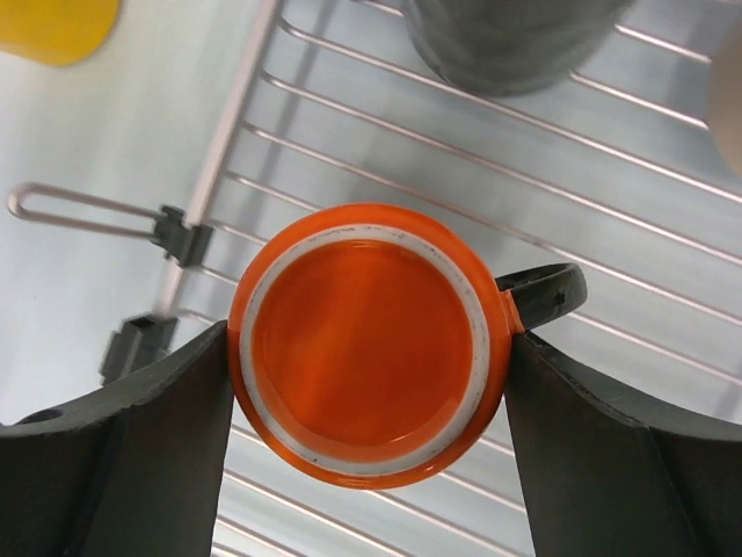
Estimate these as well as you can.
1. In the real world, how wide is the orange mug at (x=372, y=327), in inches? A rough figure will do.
About 3 inches
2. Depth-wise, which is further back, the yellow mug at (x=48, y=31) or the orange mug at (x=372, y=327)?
The yellow mug
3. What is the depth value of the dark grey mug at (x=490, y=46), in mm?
About 150 millimetres
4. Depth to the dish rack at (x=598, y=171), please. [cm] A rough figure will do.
About 23 centimetres
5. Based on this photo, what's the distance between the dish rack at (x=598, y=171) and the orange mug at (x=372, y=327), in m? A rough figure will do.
About 0.17 metres
